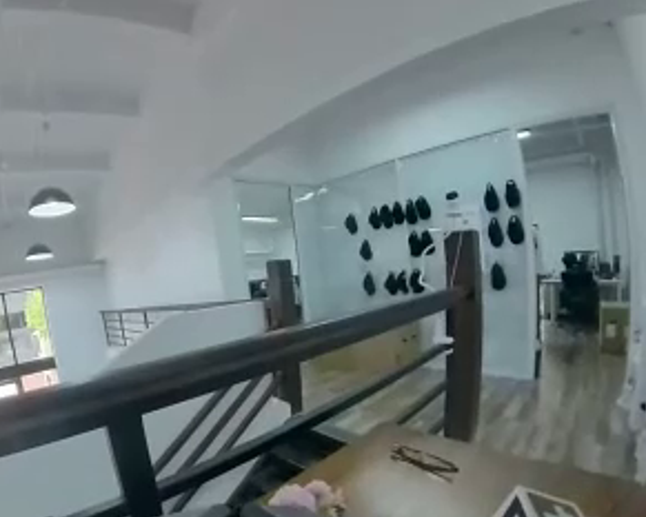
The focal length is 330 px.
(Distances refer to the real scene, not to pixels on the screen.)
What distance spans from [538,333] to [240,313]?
2.904 metres

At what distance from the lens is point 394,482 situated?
0.540 metres

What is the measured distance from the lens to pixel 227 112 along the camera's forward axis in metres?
2.753

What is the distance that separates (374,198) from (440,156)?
89.8 cm

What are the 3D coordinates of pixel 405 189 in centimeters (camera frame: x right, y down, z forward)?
(91.9, -77.3, 393.1)

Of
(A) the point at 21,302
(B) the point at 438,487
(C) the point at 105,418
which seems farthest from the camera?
(A) the point at 21,302

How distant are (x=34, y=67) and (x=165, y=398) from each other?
3.999m

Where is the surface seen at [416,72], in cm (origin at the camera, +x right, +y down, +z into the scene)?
(55.3, -105.6, 191.8)

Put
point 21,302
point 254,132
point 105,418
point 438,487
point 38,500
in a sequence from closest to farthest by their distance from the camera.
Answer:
point 105,418
point 438,487
point 38,500
point 254,132
point 21,302

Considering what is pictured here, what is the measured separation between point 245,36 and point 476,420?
3.078m

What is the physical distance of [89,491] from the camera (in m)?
1.231

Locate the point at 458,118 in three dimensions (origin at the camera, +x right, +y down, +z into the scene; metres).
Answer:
(1.231, -1.267, 3.084)

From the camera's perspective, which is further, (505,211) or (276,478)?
(505,211)

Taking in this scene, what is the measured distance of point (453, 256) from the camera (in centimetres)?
169.5

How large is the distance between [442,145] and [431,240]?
0.994 m

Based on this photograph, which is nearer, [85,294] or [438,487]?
[438,487]

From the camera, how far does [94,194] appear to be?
5075mm

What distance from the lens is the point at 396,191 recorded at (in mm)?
3999

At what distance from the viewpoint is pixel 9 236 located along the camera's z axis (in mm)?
4084

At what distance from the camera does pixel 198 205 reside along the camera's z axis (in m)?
3.474

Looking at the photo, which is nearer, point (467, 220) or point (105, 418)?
point (105, 418)

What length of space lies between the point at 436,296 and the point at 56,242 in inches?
236.03

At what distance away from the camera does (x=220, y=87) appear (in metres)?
2.784
